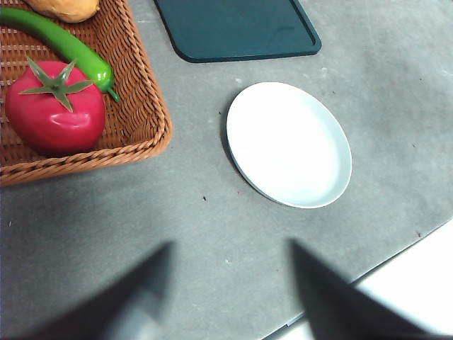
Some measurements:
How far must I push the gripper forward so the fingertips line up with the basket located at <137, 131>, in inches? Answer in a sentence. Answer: The forward offset of the basket located at <137, 131> from the gripper's fingertips along the gripper's axis is 8.6 in.
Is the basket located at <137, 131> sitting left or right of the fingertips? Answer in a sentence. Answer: In the photo, the basket located at <137, 131> is found to the left of the gripper.
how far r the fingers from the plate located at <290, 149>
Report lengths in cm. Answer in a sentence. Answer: The plate located at <290, 149> sits 32.7 cm from the gripper's fingertips.
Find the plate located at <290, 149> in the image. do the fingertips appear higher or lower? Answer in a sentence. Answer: The fingertips are lower in the image.
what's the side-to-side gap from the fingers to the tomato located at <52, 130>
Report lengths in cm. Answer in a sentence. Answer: The TCP must translate sideways to align with the tomato located at <52, 130>, by 14.2 cm left.
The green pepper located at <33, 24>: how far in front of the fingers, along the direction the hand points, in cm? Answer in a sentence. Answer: Along where the gripper points, the separation between its tips and the green pepper located at <33, 24> is 25.5 cm.
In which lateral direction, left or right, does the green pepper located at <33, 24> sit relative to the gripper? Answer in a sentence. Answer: To bring the tool in line with the green pepper located at <33, 24>, nudge it left.
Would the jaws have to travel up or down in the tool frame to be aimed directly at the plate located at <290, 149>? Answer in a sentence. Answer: To aim directly at the plate located at <290, 149>, the end effector must shift, in its own frame, down.
